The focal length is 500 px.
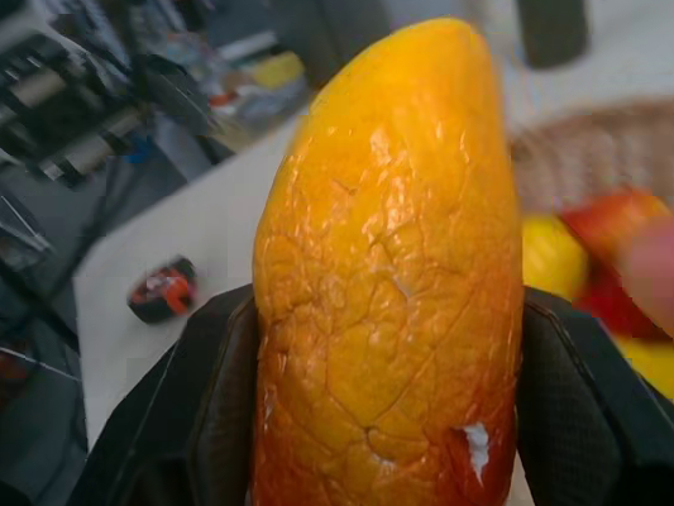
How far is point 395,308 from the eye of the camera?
0.216 feet

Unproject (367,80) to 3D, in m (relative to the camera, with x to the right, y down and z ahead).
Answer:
(0.005, -0.027, 0.079)

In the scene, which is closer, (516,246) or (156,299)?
(516,246)

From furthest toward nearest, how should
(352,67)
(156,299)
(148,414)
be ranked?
(156,299) > (352,67) > (148,414)

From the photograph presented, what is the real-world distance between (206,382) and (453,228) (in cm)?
3.8

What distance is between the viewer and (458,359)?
0.066 meters

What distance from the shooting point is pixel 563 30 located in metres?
0.519

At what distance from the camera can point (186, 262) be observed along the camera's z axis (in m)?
0.430

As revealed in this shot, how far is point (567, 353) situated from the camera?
65mm

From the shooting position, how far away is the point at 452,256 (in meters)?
0.068

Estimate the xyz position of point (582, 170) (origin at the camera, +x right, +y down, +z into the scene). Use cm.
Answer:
(14.3, -4.8, 28.7)

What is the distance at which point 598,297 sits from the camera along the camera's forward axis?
0.821ft

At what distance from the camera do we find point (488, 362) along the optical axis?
0.222ft

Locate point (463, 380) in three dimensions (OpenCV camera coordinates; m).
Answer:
(0.017, 0.017, 0.066)

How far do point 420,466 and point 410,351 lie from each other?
0.014 meters

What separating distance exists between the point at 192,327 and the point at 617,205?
0.260 m

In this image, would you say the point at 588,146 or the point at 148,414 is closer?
the point at 148,414

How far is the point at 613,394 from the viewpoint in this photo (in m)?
0.060

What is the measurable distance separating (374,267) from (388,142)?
1.9 cm

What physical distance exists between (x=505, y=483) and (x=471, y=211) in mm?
40

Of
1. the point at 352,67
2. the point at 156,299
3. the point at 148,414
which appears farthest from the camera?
the point at 156,299

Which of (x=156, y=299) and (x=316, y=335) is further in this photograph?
(x=156, y=299)
